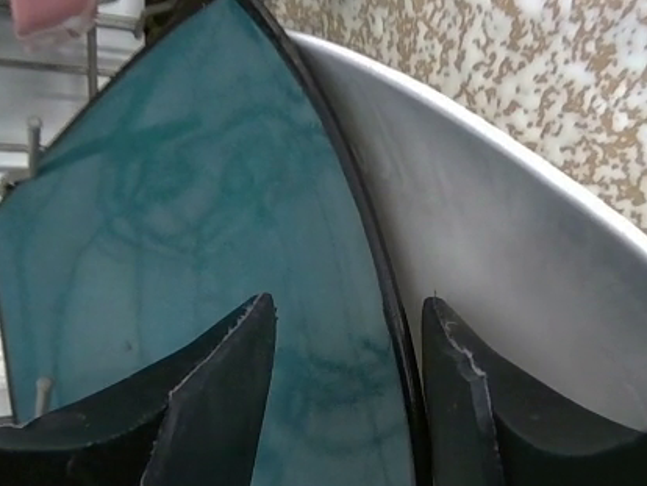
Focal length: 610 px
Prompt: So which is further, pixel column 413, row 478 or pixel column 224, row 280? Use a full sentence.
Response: Ranking pixel column 413, row 478 and pixel column 224, row 280 by depth, the farther comes out as pixel column 224, row 280.

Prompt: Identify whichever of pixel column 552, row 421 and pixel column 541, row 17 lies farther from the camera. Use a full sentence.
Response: Of the pair pixel column 552, row 421 and pixel column 541, row 17, the one farther out is pixel column 541, row 17.

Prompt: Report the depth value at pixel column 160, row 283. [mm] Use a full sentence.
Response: Relative to the camera, pixel column 160, row 283 sits at a depth of 199 mm.

